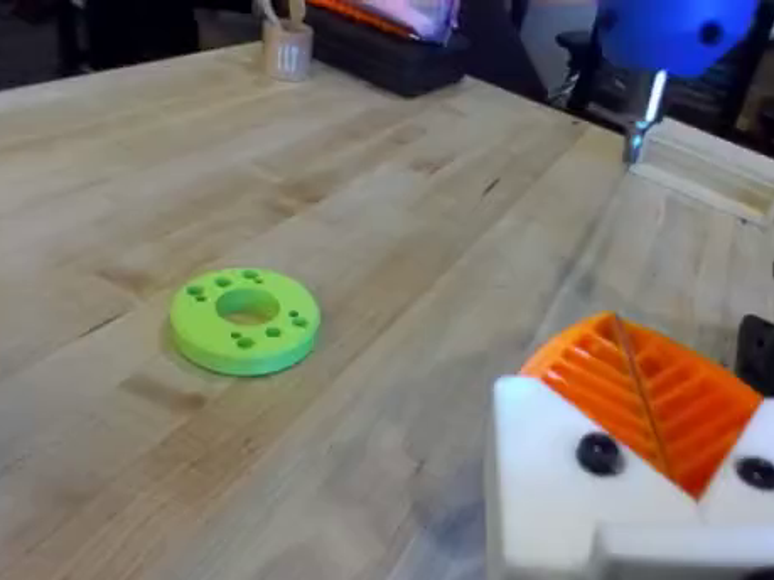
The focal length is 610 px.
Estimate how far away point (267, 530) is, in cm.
29.5
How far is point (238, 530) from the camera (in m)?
0.292
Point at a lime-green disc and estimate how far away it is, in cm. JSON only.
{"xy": [243, 311], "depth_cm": 40.2}
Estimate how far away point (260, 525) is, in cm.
29.7
